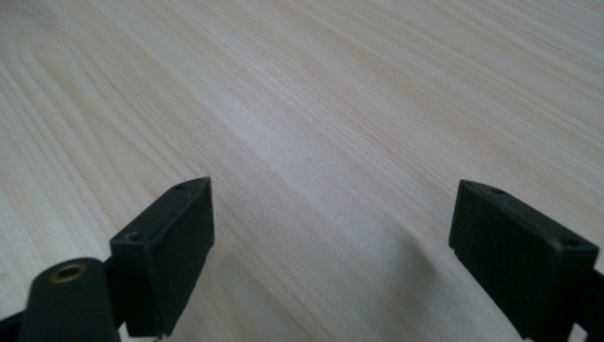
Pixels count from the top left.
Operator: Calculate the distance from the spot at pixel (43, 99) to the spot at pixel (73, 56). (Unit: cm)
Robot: 2.7
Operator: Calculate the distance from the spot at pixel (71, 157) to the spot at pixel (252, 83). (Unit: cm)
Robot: 8.1
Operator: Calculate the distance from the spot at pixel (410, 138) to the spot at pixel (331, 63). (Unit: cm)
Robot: 5.5
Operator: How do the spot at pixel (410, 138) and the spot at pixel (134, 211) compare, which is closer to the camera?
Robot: spot at pixel (134, 211)
